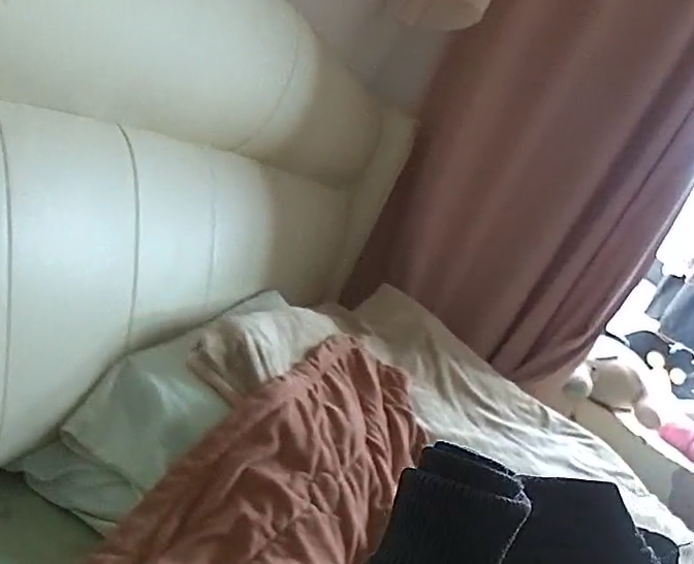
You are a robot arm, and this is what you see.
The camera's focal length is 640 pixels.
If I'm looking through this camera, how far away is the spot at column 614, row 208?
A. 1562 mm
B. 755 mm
A. 1562 mm
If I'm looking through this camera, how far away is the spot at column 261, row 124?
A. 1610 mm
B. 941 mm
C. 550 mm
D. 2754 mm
B. 941 mm
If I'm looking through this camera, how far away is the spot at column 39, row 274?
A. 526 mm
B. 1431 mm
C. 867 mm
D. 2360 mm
A. 526 mm
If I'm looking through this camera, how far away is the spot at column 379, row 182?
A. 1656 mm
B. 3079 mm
A. 1656 mm
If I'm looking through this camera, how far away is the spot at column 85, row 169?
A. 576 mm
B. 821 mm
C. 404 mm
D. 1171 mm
A. 576 mm
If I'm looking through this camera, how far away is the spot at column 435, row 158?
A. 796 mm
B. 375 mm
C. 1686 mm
C. 1686 mm
